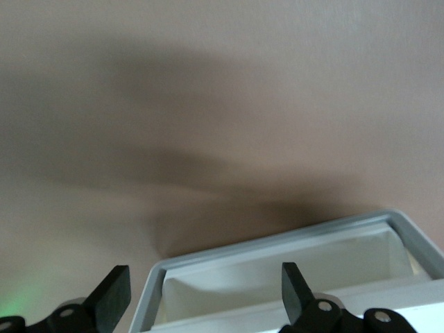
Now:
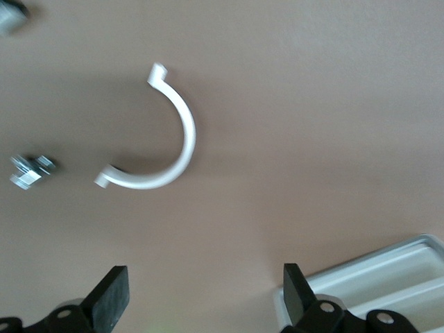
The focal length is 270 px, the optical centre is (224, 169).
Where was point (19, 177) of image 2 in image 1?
out of view
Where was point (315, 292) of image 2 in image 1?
[206, 273]
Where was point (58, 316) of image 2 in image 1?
on the gripper
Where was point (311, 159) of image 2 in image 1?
[207, 31]
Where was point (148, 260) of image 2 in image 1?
out of view
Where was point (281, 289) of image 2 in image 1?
[162, 262]
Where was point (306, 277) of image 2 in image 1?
[201, 249]
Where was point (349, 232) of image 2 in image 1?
[270, 188]
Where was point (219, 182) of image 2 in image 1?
[41, 54]
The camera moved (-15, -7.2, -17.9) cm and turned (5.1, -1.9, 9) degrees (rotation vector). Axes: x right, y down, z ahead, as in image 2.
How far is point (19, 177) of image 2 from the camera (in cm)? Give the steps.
In image 1: out of view, so can't triangulate
Depth ~ 39.3 cm
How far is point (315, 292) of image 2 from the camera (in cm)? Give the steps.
In image 1: (206, 273)
Lens distortion: small
With the camera's turn undone = (206, 273) rotated by (-5.1, 1.9, -9) degrees = (233, 302)
Disparity in x = 233 - 315 = -82 px
Pixels from centre = 233 - 224 = 9 px
Depth = (focal length * move right - pixels from centre * move ahead) / disparity = (270 * (-15) - 9 * (-17.9)) / (-82) = (-4050 - (-161.1)) / (-82) = -3888.9 / (-82) = 47.4 cm
